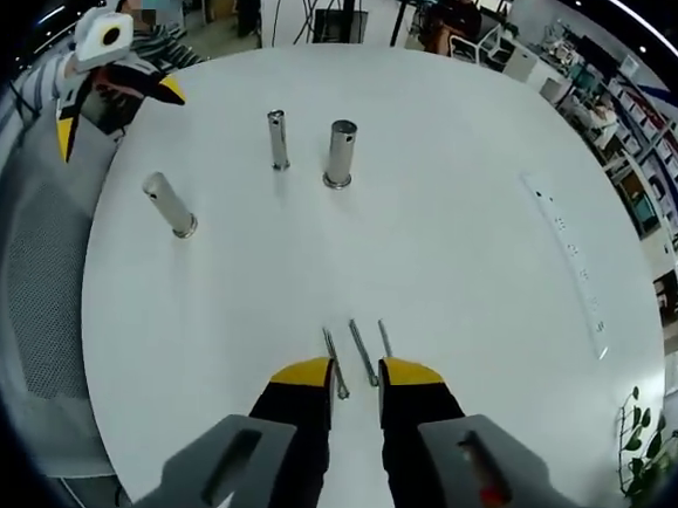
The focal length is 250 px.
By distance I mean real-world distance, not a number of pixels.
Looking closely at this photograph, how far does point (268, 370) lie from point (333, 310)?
64 millimetres

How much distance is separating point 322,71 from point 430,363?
42.5 centimetres

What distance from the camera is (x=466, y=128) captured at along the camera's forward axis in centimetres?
30.0

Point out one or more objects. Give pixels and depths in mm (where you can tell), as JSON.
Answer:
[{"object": "cotter pins", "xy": [362, 351], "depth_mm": 165}, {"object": "grey chair", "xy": [24, 293]}]

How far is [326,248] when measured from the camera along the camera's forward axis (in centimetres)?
19.6

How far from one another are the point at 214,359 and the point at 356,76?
1.386 ft

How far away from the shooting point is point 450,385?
0.519ft

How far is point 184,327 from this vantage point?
0.157 meters

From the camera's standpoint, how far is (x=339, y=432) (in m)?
0.139

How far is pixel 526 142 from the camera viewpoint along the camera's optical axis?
1.063 feet

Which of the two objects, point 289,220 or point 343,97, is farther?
point 343,97

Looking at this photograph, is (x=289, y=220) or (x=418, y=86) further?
(x=418, y=86)

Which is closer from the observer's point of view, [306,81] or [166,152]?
[166,152]

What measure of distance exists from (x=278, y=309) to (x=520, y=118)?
1.902 feet

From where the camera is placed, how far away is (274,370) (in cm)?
15.4

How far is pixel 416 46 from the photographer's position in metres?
1.565

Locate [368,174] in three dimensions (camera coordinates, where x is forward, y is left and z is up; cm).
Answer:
(23.4, -2.9, 7.7)

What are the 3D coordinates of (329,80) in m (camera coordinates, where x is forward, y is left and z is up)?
(0.315, 0.016, 0.268)
